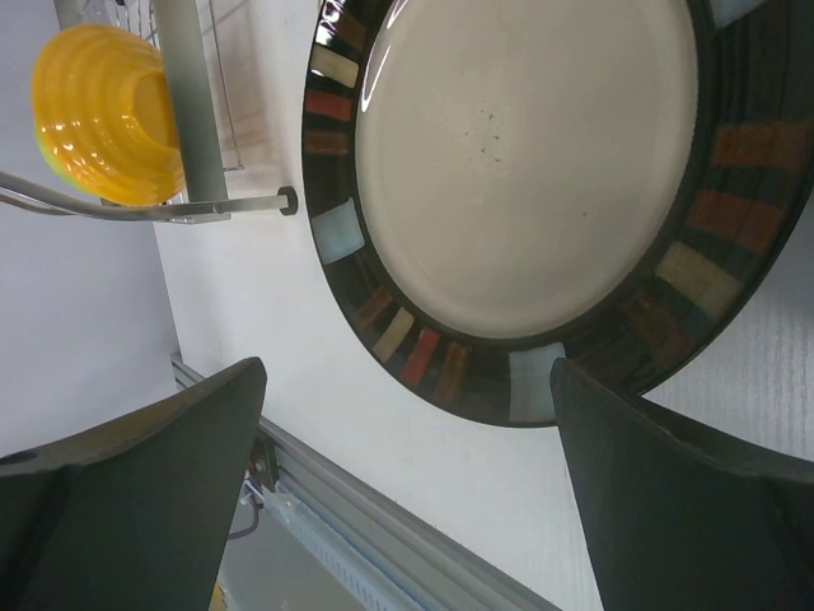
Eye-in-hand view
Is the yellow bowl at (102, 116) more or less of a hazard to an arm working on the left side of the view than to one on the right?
More
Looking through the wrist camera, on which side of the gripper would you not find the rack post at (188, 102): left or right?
Right
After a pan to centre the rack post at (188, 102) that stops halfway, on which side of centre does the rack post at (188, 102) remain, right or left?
Left
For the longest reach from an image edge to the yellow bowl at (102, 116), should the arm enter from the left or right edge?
Right
